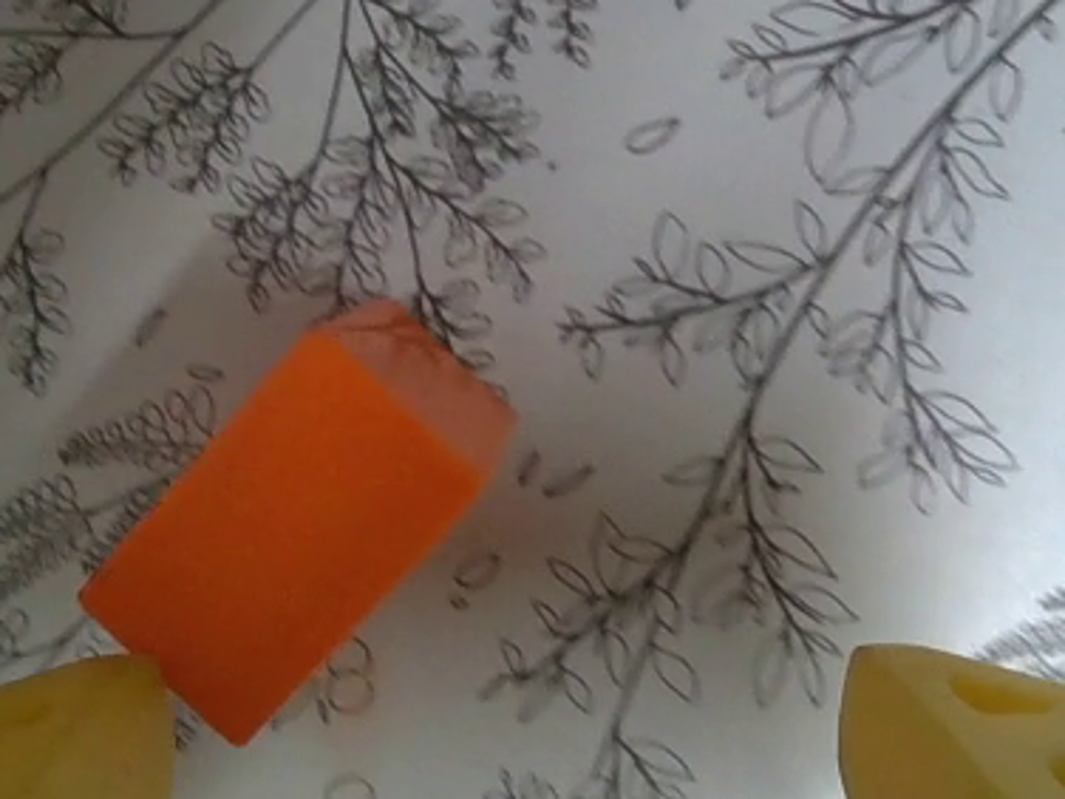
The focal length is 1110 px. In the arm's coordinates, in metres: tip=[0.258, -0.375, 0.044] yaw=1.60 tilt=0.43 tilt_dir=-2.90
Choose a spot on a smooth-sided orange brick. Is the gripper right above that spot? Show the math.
Smooth-sided orange brick: at (358, 451)
Spot straight below the gripper: (528, 604)
Error right in the picture: about -0.011 m
Error up in the picture: about 0.021 m
Picture right, in the arm's axes = (cos(yaw), sin(yaw)) = (cos(1.60), sin(1.60)) = (-0.029, 1.000)
Picture up, in the arm's axes = (-sin(yaw), cos(yaw)) = (-1.000, -0.029)
Move = error right * picture right + error up * picture up = -0.011 * (-0.029, 1.000) + 0.021 * (-1.000, -0.029) = (-0.021, -0.012) m
Target = tip + move = (0.258, -0.375) + (-0.021, -0.012) = (0.237, -0.387) m
Length of the move = sqrt((-0.021)^2 + (-0.012)^2) = 0.024 m
Lined up (within 0.02 m)? 0.024 >= 0.02, so no
